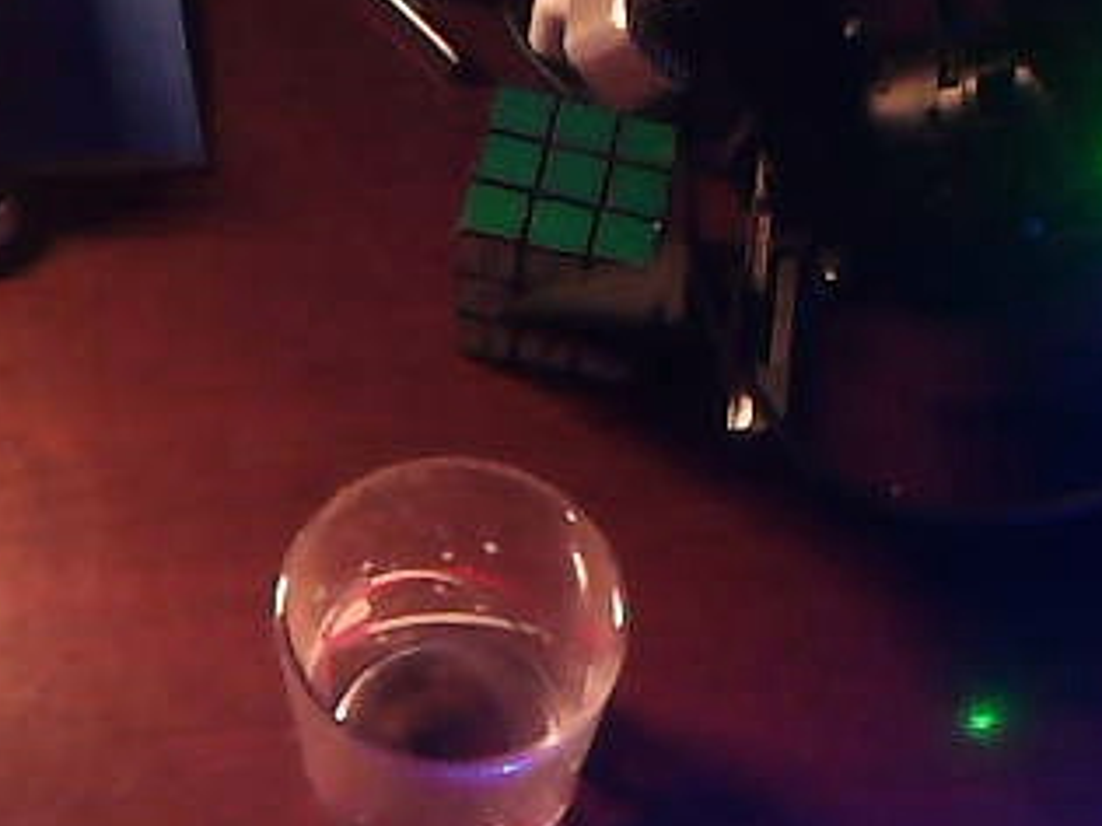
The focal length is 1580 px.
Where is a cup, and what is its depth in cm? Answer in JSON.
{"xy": [449, 600], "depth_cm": 42.9}
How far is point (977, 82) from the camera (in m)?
0.41
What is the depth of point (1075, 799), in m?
0.47
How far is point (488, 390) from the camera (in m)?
0.50
